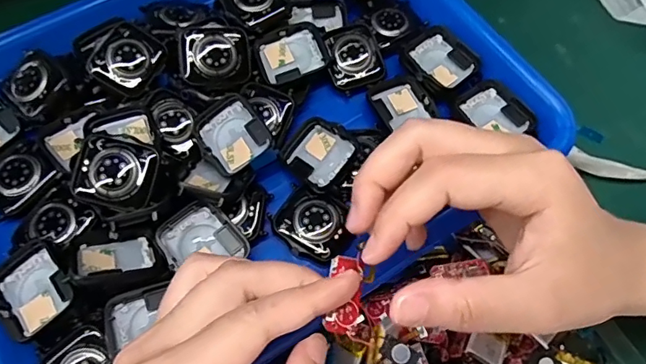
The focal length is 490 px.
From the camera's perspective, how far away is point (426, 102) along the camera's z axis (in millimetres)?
303

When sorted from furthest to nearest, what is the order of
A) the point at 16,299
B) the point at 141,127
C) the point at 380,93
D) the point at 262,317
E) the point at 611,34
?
the point at 611,34, the point at 380,93, the point at 141,127, the point at 16,299, the point at 262,317

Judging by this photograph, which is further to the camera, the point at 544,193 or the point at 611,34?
the point at 611,34

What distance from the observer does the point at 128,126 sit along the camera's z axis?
0.890 feet

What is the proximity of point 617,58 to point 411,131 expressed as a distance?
9.54 inches

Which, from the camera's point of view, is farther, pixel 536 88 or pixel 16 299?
pixel 536 88

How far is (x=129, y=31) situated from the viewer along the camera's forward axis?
0.288m

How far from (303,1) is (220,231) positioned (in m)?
0.165

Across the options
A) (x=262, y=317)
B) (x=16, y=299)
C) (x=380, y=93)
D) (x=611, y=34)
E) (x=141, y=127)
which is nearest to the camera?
(x=262, y=317)

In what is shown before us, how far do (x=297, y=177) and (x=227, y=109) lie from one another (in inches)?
2.24

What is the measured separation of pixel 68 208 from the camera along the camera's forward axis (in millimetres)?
265

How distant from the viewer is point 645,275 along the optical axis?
199 mm

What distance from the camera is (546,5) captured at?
372mm

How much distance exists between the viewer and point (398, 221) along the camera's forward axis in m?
0.178

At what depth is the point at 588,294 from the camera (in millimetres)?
183

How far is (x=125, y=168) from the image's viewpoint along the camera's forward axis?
0.798 ft

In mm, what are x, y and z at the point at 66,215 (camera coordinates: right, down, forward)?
(-137, 18, 262)

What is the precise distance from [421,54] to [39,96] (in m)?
0.229

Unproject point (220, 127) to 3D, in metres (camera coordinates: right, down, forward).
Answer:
(-0.059, -0.031, 0.282)

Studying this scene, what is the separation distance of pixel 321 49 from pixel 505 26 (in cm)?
15.2

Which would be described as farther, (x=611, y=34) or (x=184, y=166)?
(x=611, y=34)

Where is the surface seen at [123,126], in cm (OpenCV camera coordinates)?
(-11.0, -3.1, 27.1)

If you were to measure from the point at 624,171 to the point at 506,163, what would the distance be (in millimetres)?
176
